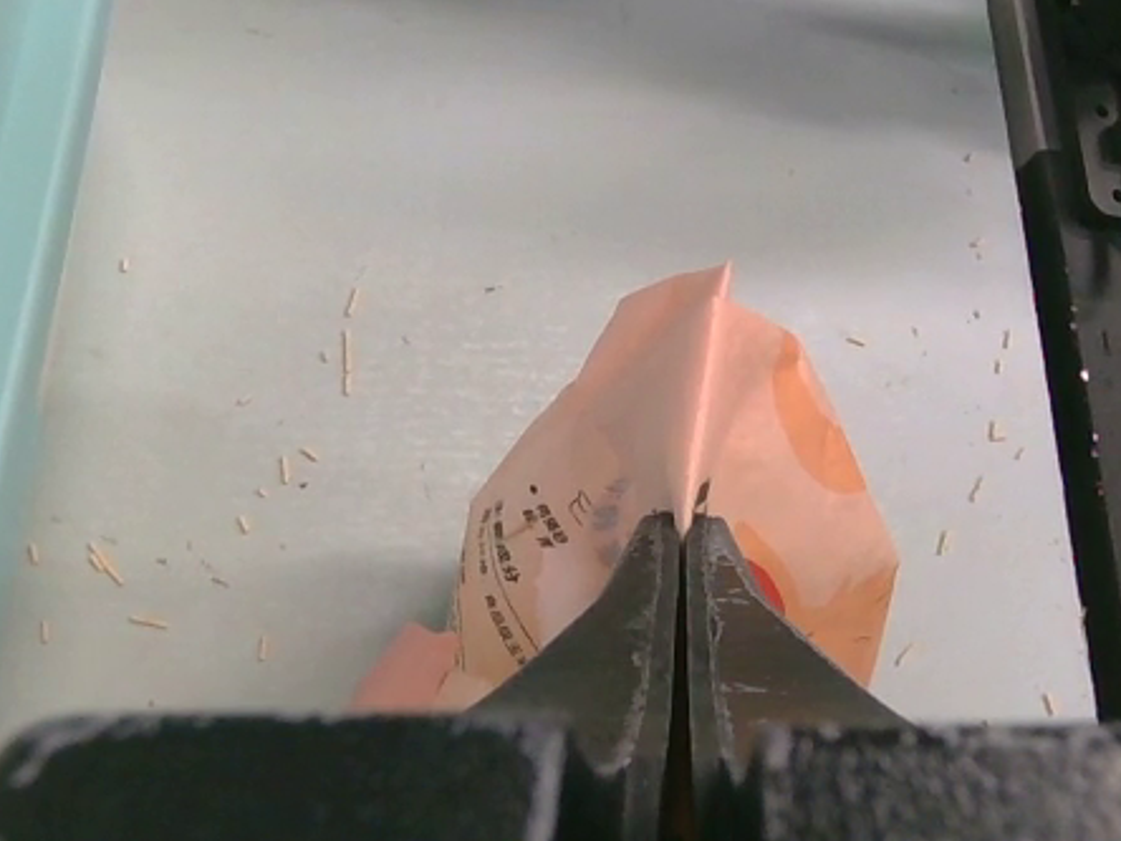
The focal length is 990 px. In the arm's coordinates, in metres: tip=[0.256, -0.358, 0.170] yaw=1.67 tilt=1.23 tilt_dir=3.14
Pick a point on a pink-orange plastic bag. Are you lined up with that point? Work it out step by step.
Pink-orange plastic bag: pixel (698, 407)
Where the gripper would land, going straight down: (680, 518)
Gap right in the image ≈ 0.003 m
Gap up in the image ≈ 0.017 m
Image right, in the arm's axes = (cos(yaw), sin(yaw)) = (cos(1.67), sin(1.67)) = (-0.099, 0.995)
Image up, in the arm's axes = (-sin(yaw), cos(yaw)) = (-0.995, -0.099)
Move = gap right * image right + gap up * image up = 0.003 * (-0.099, 0.995) + 0.017 * (-0.995, -0.099) = (-0.017, 0.001) m
New position = tip + move = (0.256, -0.358) + (-0.017, 0.001) = (0.239, -0.357) m
Distance to move = sqrt((-0.017)^2 + 0.001^2) = 0.017 m
Lined up (within 0.02 m)? 0.017 < 0.02, so yes
